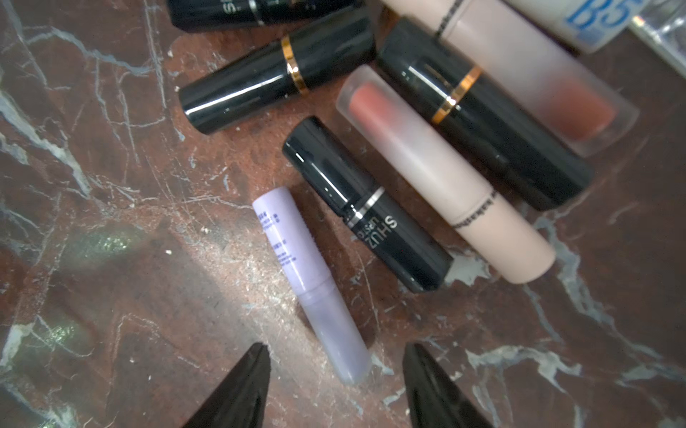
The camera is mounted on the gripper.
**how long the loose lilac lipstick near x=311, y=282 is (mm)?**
82 mm, roughly.

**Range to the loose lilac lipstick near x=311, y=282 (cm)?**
Estimated at 9.8 cm.

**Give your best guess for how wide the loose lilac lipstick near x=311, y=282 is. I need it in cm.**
It measures about 1.6 cm.

